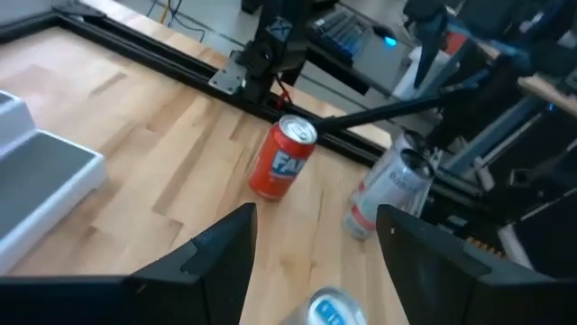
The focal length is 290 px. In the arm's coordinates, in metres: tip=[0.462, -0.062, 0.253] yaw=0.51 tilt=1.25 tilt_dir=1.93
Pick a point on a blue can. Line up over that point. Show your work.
Blue can: pixel (328, 308)
Spot straight below the gripper: below the picture
Error right in the picture ≈ 0.076 m
Error up in the picture ≈ 0.026 m
Picture right, in the arm's axes = (cos(yaw), sin(yaw)) = (cos(0.51), sin(0.51)) = (0.873, 0.488)
Picture up, in the arm's axes = (-sin(yaw), cos(yaw)) = (-0.488, 0.873)
Move = error right × picture right + error up × picture up = 0.076 × (0.873, 0.488) + 0.026 × (-0.488, 0.873) = (0.054, 0.060) m
New position = tip + move = (0.462, -0.062) + (0.054, 0.060) = (0.516, -0.002) m
Distance to move = √(0.054² + 0.060²) = 0.081 m
Lined up to begin with (within 0.02 m)? 0.081 ≥ 0.02, so no
